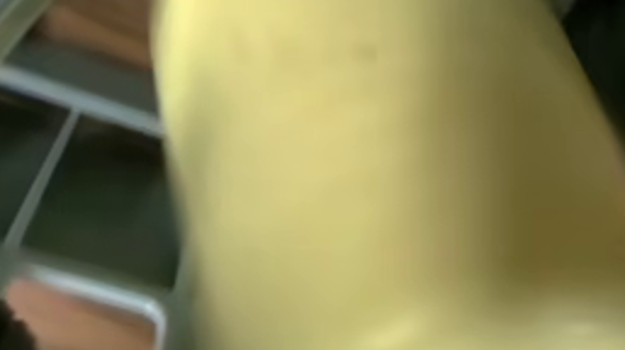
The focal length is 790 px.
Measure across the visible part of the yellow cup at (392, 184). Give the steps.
Real size ~ 5.5 cm
Opposite edges: (187, 221), (618, 144)
Size in the image = sqrt((618 - 187)**2 + (221 - 144)**2) = 438 px
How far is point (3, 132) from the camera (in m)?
0.16
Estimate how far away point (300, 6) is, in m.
0.10
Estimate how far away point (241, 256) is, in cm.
9.3
